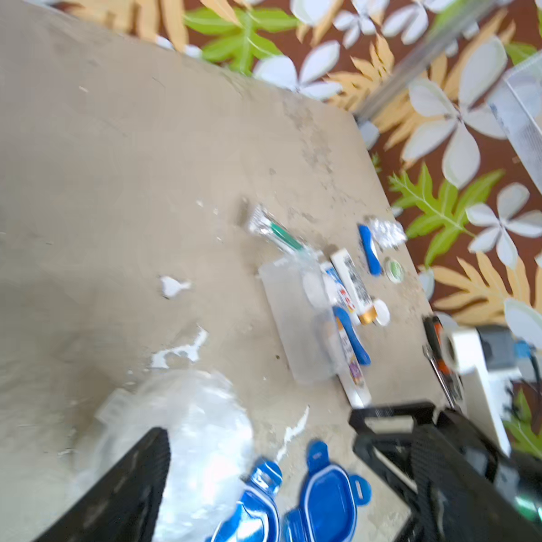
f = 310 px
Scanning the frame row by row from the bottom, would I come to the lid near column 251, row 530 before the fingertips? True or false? true
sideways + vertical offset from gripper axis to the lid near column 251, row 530 left 1.8 inches / down 10.3 inches
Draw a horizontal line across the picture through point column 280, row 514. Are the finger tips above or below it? above
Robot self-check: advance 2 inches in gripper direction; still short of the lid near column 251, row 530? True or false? true
